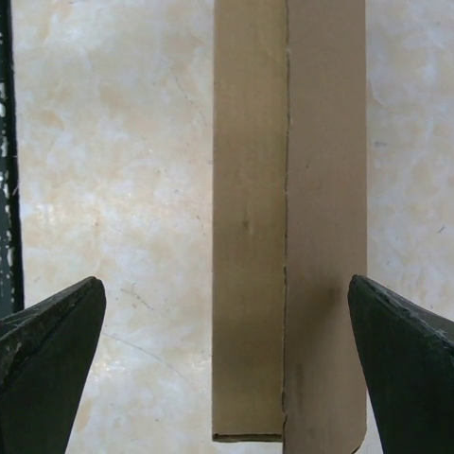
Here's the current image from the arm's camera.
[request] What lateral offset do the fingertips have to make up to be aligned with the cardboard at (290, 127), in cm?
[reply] 2.4 centimetres right
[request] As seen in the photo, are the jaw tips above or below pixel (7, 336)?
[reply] above
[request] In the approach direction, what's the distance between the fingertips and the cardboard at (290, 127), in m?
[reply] 0.043 metres
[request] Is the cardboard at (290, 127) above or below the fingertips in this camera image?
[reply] above
